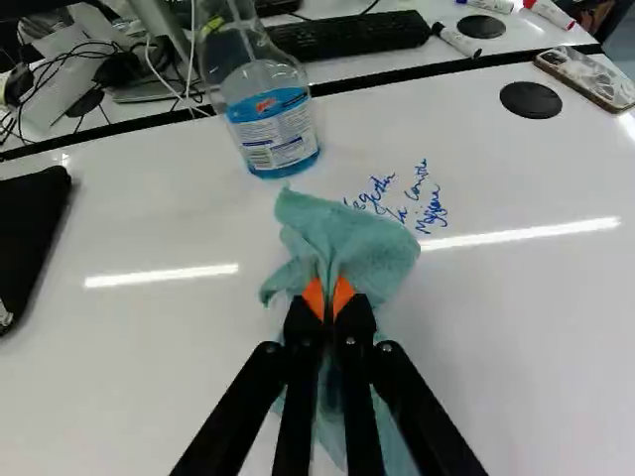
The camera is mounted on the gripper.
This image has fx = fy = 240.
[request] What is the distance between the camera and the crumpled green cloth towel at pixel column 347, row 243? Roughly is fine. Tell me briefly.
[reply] 6 inches.
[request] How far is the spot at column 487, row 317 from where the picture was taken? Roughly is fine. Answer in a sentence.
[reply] It's about 10 inches away.
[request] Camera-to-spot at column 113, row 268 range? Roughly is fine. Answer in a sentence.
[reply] The camera is 12 inches from the spot at column 113, row 268.
